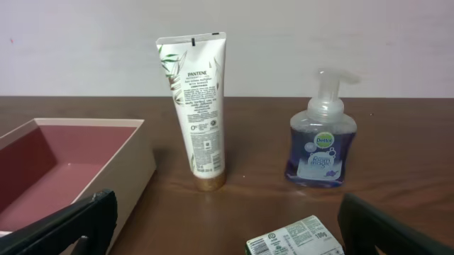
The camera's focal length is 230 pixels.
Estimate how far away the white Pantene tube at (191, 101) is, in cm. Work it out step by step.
Physical size ≈ 17.7 cm
Opposite edges: (191, 35), (191, 171)
Size in pixels = 171 - 35 = 136 px
Distance = focal length · physical size / size in pixels = 230 · 17.7 / 136 = 29.9 cm
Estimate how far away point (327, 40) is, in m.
0.509
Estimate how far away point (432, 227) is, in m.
0.263
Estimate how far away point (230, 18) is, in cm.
51.6
